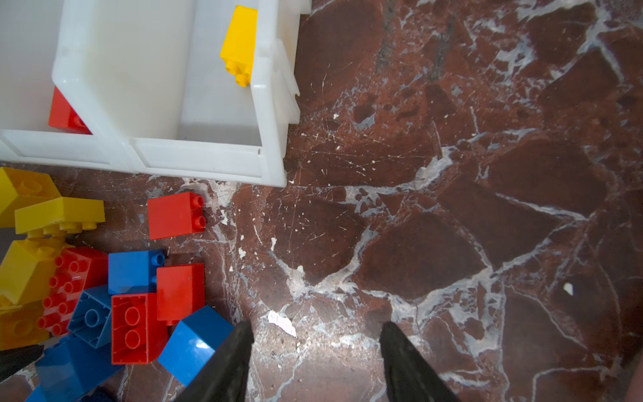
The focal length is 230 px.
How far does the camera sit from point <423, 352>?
16.3 cm
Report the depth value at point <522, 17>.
17.1 cm
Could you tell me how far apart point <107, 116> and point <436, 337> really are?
26.1 cm
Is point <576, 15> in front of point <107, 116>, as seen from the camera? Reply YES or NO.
NO
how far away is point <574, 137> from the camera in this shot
16.0 cm
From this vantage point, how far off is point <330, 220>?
18.1 cm
